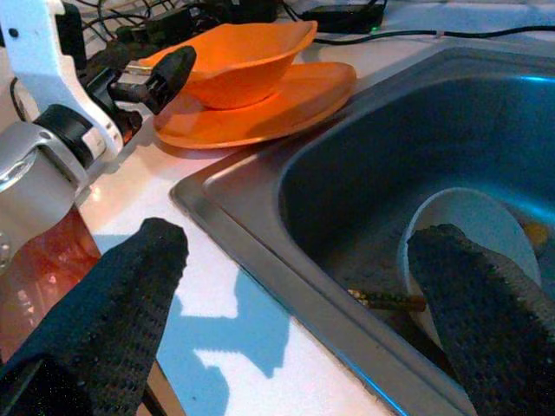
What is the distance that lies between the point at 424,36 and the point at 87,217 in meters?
0.507

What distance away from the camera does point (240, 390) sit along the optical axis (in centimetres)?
16.4

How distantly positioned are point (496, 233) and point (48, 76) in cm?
41.4

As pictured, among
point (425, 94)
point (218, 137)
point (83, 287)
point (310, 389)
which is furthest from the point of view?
point (425, 94)

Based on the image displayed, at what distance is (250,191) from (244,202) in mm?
14

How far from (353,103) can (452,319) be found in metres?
0.325

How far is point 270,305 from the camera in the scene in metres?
0.197

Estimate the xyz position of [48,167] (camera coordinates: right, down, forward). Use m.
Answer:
(-0.156, -0.025, 0.232)

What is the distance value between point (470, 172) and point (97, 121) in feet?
1.403

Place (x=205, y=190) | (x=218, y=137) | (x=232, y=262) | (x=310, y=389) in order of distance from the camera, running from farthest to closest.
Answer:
(x=218, y=137), (x=205, y=190), (x=232, y=262), (x=310, y=389)

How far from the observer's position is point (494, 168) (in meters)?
0.435

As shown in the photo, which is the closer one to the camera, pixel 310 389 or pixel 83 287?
pixel 83 287

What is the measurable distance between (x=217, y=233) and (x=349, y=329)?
117mm

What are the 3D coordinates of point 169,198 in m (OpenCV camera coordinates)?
(-0.093, -0.005, 0.295)

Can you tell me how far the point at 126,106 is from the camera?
0.277m

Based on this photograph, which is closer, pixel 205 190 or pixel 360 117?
pixel 205 190

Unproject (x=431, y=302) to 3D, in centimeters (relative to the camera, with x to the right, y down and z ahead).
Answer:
(4.0, 2.6, 9.2)

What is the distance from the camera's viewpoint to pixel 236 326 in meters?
0.191

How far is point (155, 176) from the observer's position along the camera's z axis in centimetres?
32.7

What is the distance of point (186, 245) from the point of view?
0.338 ft

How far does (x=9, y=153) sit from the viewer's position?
0.718 feet

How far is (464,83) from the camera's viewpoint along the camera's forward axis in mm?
399
